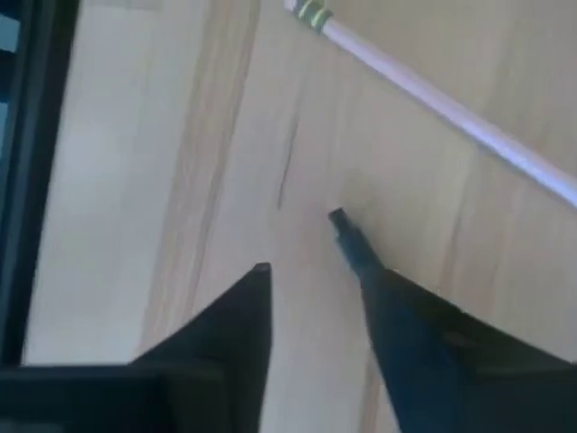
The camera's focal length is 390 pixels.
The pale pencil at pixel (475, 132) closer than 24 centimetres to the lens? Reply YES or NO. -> YES
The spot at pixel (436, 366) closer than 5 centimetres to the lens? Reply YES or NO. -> NO
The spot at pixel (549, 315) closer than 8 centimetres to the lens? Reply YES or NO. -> NO
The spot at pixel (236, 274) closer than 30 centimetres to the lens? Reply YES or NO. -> YES
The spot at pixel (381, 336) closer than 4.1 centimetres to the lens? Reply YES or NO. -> NO
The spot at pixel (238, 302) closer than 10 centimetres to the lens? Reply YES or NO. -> YES
